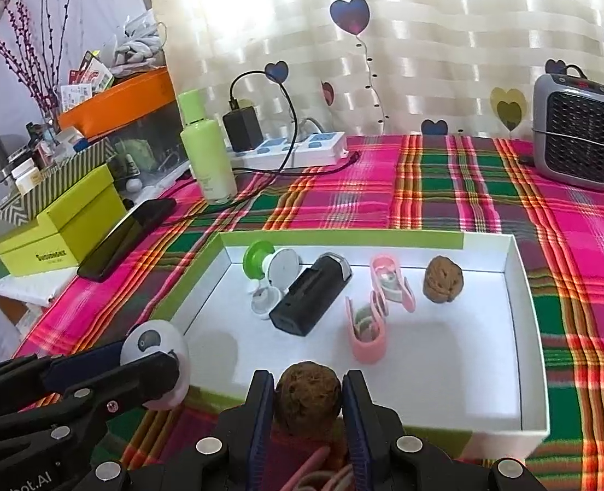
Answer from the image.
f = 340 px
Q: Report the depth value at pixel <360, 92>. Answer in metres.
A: 0.516 m.
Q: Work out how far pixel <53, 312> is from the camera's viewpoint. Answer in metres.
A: 0.331 m or so.
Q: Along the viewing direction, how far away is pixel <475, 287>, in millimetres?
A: Pixel <475, 287> sits about 215 mm away.
